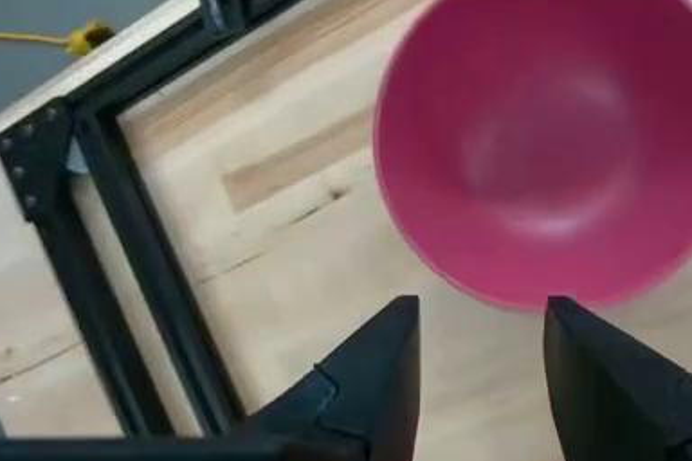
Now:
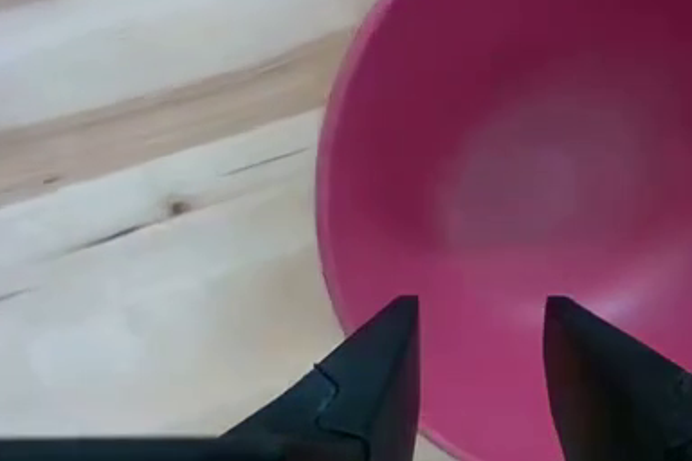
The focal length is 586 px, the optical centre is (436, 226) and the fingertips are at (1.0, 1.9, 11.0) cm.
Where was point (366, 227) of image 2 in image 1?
[424, 195]
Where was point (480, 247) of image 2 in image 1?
[499, 191]
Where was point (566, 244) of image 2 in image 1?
[555, 181]
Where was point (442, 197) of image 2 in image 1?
[470, 164]
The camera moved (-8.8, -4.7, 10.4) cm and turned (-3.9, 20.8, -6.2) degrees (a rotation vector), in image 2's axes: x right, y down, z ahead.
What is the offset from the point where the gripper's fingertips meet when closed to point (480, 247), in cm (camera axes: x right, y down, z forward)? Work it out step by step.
In image 1: (499, 191)
Lens distortion: small
With the camera's turn undone = (499, 191) rotated by (3.9, -20.8, 6.2) degrees = (289, 144)
Shift in x = 289 - 480 = -191 px
Pixels from centre = 289 - 436 = -147 px
Depth = (focal length * move right - pixels from centre * move ahead) / shift = (586 * (-8.8) - (-147) * 10.4) / (-191) = (-5156.8 - (-1528.8)) / (-191) = -3628 / (-191) = 19.0 cm
Right of the camera = (x - centre x) * depth / focal length = (480 - 436) * 19.0 / 586 = 1.4 cm
Down from the camera = (y - centre y) * depth / focal length = (247 - 226) * 19.0 / 586 = 0.7 cm
From the fingertips = (right, down, depth) - fingertips = (1.4, 0.7, 19.0) - (1.0, 1.9, 11.0) = (0.4, -1.2, 8.0) cm
Would the fingertips close on that exact spot? no
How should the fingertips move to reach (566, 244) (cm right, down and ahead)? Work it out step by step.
In image 1: (555, 181)
Lens distortion: small
With the camera's turn undone = (555, 181) rotated by (3.9, -20.8, 6.2) degrees = (347, 142)
Shift in x = 347 - 566 = -219 px
Pixels from centre = 347 - 436 = -89 px
Depth = (focal length * move right - pixels from centre * move ahead) / shift = (586 * (-8.8) - (-89) * 10.4) / (-219) = (-5156.8 - (-925.6)) / (-219) = -4231.2 / (-219) = 19.3 cm
Right of the camera = (x - centre x) * depth / focal length = (566 - 436) * 19.3 / 586 = 4.3 cm
Down from the camera = (y - centre y) * depth / focal length = (244 - 226) * 19.3 / 586 = 0.6 cm
From the fingertips = (right, down, depth) - fingertips = (4.3, 0.6, 19.3) - (1.0, 1.9, 11.0) = (3.3, -1.3, 8.3) cm
Would the fingertips close on that exact spot? no
